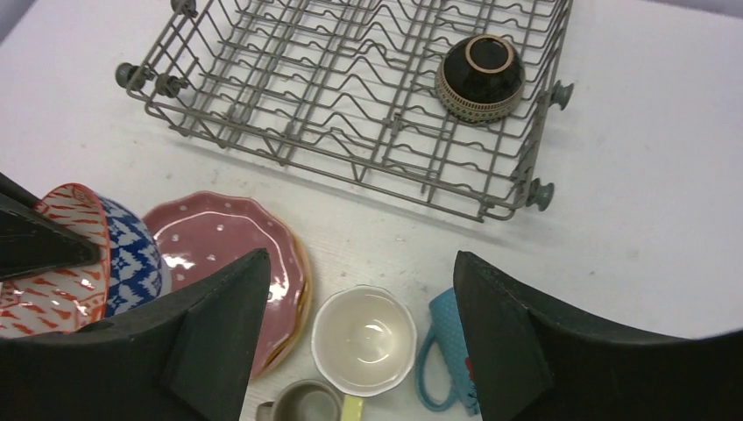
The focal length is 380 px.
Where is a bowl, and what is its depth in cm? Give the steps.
Position in the image: (478, 83)
Endpoints: (435, 78), (524, 78)
Span in the image = 524 - 435 = 89 px
Real span ≈ 10.5 cm
Depth = focal length × real span / span in the image = 380 × 10.5 / 89 = 44.8 cm
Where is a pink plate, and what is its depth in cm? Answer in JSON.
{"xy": [209, 227], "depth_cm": 40.1}
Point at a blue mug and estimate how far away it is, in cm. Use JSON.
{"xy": [444, 332], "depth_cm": 34.8}
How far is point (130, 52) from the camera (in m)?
0.555
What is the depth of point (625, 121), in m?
0.472
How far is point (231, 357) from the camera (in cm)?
10.7
